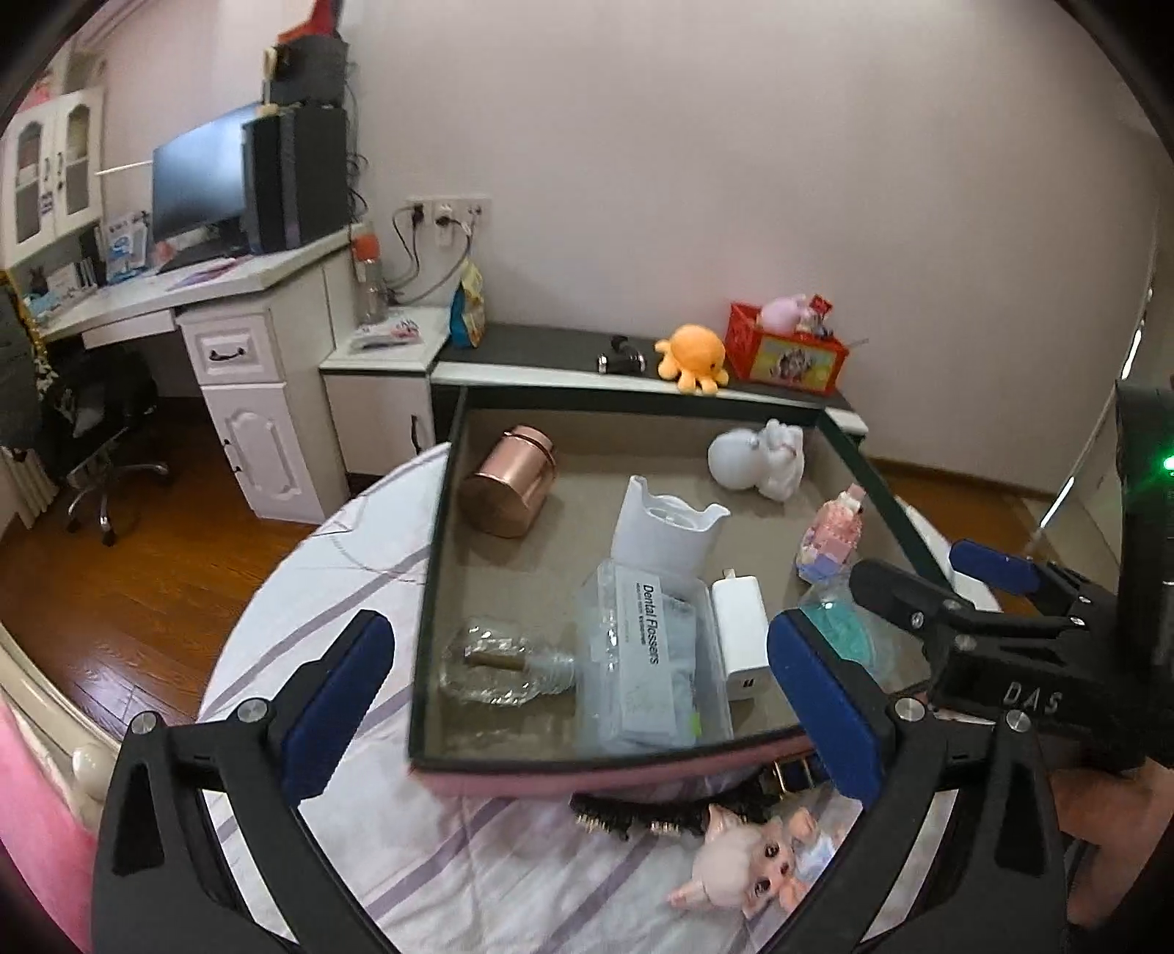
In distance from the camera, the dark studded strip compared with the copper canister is closer.
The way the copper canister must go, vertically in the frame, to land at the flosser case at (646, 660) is down.
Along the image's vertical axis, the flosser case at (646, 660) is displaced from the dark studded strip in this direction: up.
